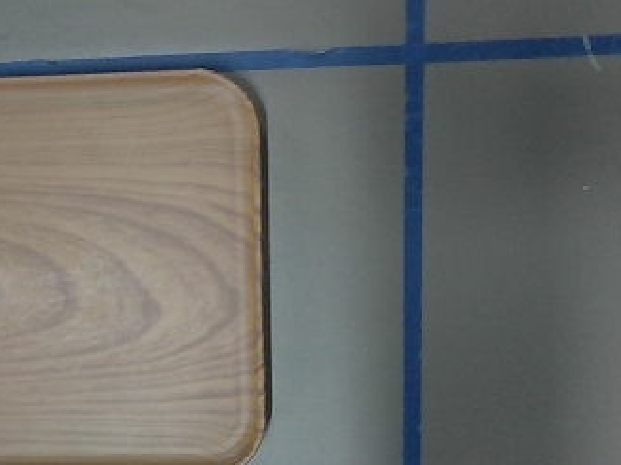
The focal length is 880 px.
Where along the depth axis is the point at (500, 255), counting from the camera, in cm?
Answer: approximately 47.9 cm
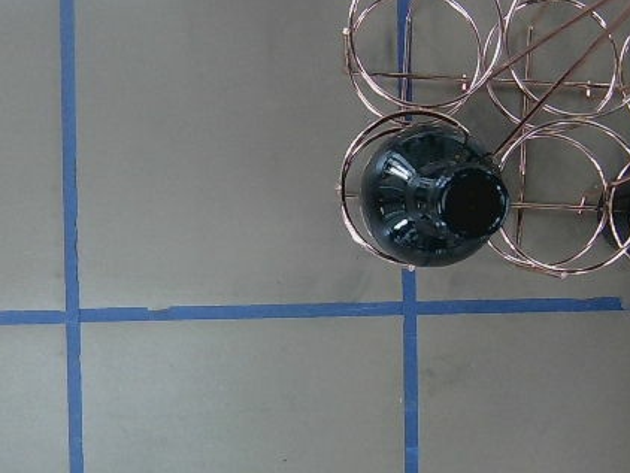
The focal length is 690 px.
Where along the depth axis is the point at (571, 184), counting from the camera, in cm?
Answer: approximately 49.1 cm
